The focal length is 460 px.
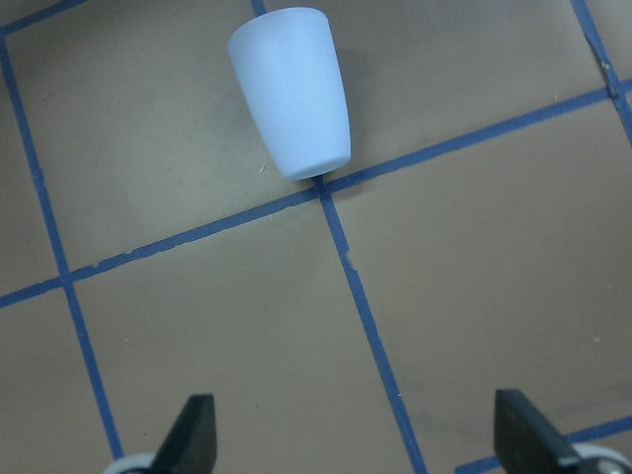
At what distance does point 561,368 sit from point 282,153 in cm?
26.2

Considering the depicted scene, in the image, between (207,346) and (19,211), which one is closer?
(207,346)

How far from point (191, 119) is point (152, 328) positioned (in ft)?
0.594

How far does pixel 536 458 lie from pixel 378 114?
0.983ft

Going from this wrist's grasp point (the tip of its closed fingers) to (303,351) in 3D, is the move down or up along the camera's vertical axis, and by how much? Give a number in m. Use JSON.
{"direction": "down", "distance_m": 0.033}

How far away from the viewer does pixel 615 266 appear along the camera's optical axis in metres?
0.342

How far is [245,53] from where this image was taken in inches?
12.42

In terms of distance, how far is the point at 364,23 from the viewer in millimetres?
378

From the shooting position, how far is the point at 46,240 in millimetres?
407

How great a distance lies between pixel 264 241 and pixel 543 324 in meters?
0.227

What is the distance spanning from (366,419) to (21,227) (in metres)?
0.345

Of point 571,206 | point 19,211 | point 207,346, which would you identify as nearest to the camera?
point 571,206

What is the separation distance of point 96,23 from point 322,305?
0.323 meters

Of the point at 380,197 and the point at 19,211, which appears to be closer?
the point at 380,197

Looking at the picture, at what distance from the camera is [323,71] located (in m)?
0.317

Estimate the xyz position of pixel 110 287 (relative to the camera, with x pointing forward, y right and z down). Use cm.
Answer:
(39.6, -17.9, 4.3)

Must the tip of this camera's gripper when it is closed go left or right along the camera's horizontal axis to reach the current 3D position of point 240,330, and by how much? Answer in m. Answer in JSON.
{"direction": "left", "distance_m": 0.076}

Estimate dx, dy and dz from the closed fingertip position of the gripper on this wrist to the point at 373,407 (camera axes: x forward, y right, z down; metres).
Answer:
(0.201, 0.032, 0.076)

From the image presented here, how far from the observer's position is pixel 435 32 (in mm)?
369

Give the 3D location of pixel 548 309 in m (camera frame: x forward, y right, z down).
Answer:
(0.347, 0.175, 0.054)

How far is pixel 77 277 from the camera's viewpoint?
401 millimetres

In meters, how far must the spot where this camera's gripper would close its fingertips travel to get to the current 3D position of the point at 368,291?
0.208

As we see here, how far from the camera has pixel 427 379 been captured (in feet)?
1.171

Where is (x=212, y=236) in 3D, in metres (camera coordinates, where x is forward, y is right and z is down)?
(0.386, -0.088, -0.002)

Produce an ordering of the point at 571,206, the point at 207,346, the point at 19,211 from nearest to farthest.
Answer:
the point at 571,206, the point at 207,346, the point at 19,211

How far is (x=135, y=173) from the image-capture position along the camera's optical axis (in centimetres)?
39.8

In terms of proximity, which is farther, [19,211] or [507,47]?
[19,211]
